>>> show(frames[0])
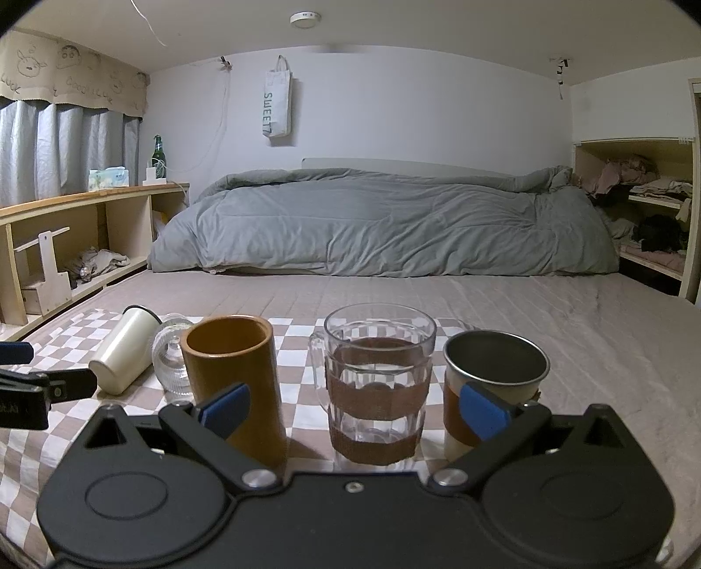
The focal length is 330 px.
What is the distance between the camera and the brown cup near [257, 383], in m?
0.21 meters
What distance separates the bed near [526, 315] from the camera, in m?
0.75 meters
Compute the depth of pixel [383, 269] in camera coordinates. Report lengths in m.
1.08 meters
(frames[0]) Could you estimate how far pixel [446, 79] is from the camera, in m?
1.20 meters
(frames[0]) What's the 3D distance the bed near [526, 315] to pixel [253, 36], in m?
1.47 meters
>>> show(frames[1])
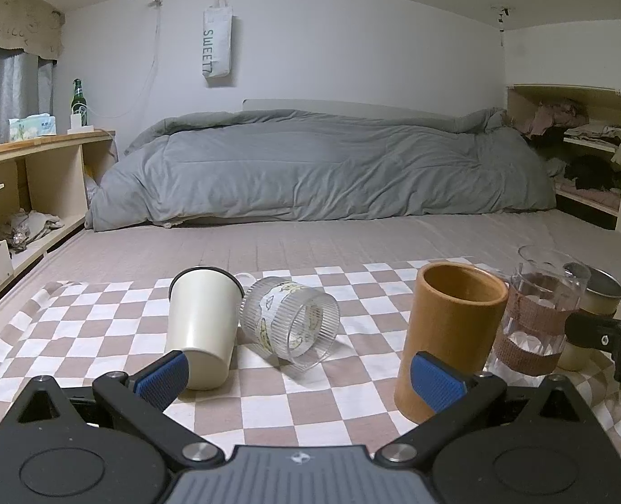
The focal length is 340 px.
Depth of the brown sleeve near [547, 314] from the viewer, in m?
0.23 meters
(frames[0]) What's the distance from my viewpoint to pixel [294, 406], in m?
0.33 meters
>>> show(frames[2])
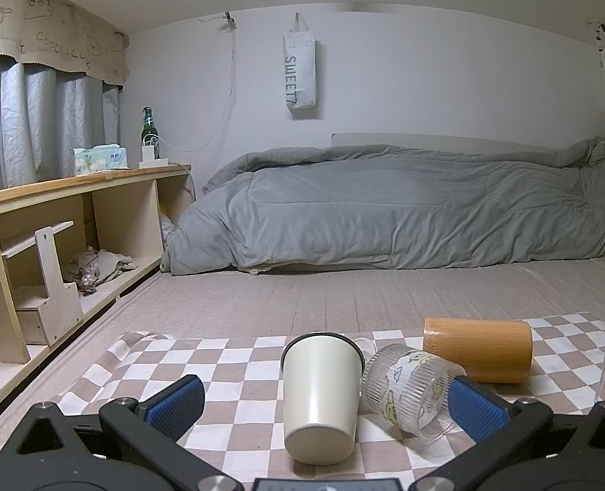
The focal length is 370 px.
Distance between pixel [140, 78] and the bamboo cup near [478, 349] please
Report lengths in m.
1.58 meters
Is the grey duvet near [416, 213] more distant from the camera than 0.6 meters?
yes
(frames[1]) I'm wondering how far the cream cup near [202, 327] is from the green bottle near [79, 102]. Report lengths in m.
1.38 meters
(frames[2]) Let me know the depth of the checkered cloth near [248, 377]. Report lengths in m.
0.41 meters
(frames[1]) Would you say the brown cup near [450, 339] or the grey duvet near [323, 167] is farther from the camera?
the grey duvet
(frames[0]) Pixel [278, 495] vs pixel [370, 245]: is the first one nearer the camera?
yes
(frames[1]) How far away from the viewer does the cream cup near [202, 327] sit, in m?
0.28 meters
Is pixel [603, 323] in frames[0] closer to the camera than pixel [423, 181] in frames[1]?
yes
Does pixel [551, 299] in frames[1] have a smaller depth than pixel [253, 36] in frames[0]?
yes
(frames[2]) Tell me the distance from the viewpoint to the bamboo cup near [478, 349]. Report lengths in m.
0.34 meters
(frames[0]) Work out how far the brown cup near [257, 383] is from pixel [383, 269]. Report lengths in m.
0.90 meters
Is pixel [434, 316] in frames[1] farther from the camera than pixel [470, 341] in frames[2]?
no
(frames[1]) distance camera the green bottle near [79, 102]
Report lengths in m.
1.08 meters
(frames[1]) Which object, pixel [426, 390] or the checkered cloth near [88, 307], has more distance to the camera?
the checkered cloth near [88, 307]
